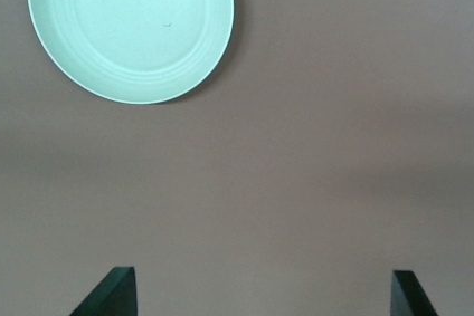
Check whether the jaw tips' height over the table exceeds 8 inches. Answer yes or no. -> yes
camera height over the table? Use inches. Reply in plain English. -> The camera is at 20.5 inches.
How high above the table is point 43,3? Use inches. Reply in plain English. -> Its height is 0.7 inches.
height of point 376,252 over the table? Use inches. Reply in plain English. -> It's 0.0 inches up.
